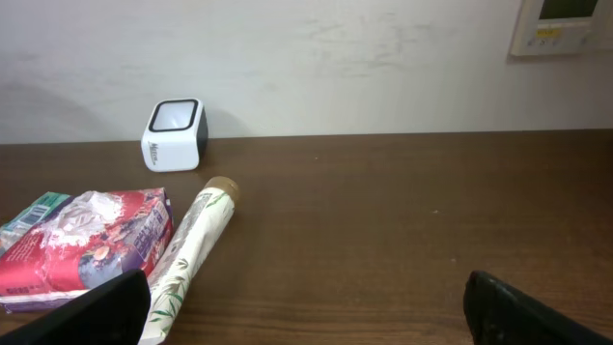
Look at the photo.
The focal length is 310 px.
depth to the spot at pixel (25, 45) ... 56.4cm
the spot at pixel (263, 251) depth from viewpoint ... 34.8cm
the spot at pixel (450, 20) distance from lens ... 52.3cm
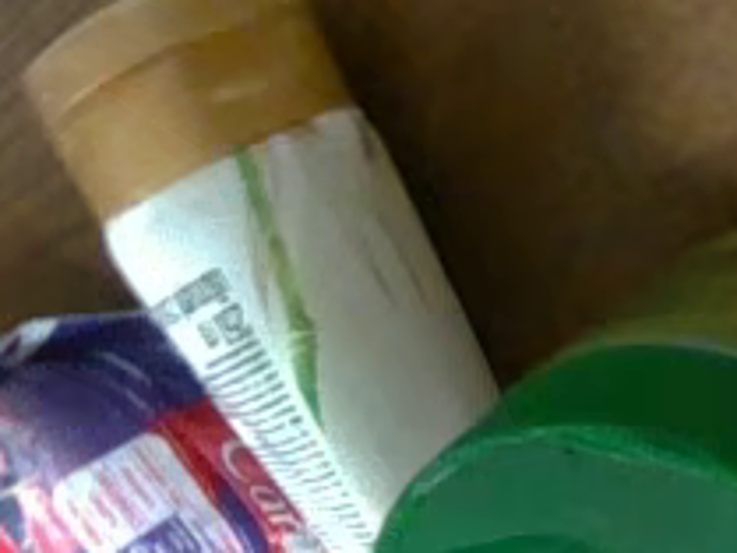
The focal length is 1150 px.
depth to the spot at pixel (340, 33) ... 21.5cm
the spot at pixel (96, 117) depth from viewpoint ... 18.5cm
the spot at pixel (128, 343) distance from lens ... 24.7cm
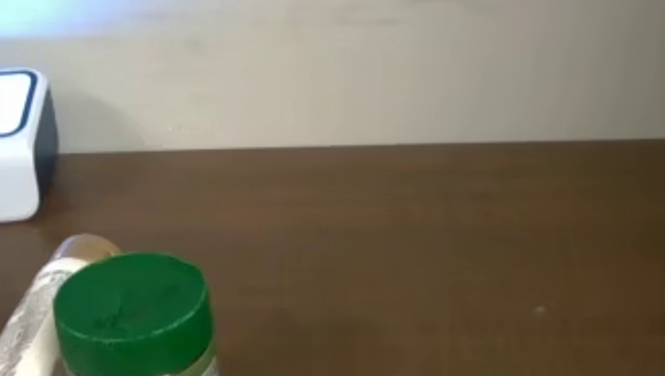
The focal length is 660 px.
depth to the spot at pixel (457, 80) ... 61.7cm
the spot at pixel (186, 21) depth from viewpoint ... 57.8cm
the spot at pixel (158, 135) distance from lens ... 62.1cm
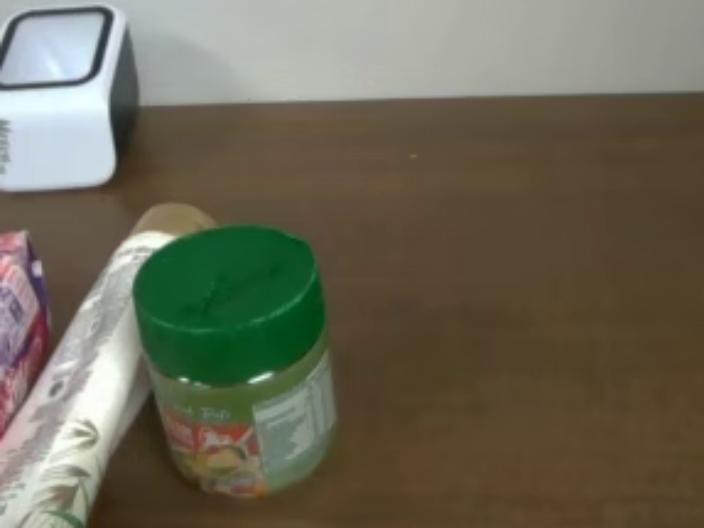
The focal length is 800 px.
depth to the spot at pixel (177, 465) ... 31.8cm
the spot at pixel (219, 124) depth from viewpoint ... 60.4cm
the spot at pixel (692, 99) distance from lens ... 59.0cm
